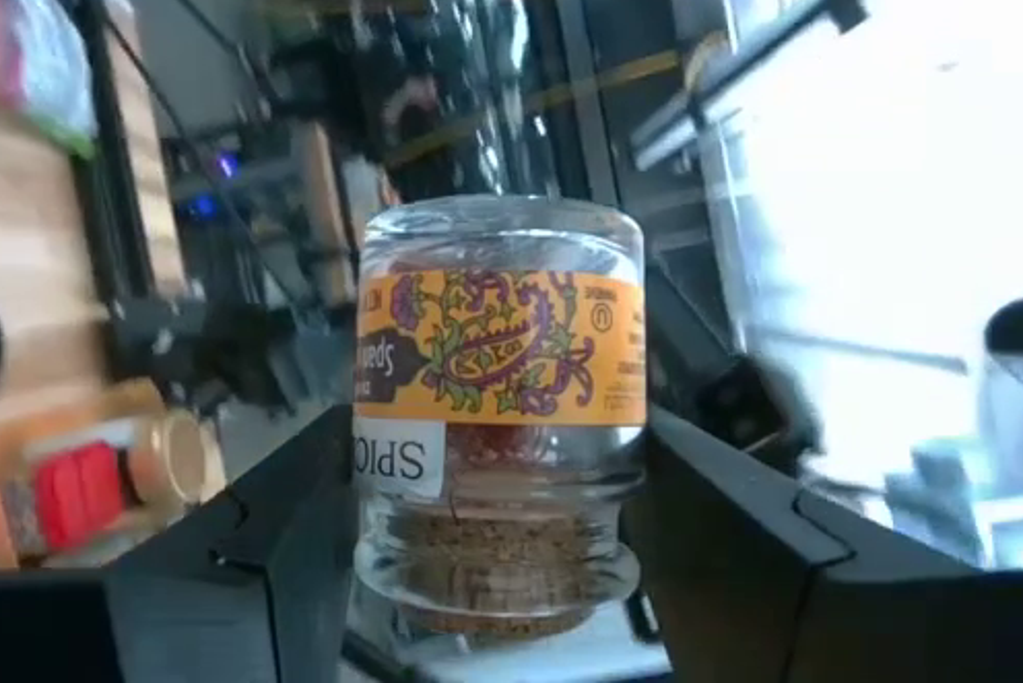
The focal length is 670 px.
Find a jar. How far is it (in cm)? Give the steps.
Pixel: (502, 329)
Edges: (494, 634), (506, 196)
Size in the image = √((506 − 494)² + (634 − 196)²) = 438 px
Actual size ≈ 5.5 cm
Distance from the camera = focal length × actual size / size in the image = 670 × 5.5 / 438 = 8.4 cm
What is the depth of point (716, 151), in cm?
451.3
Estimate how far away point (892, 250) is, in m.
3.05
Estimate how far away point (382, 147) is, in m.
4.76
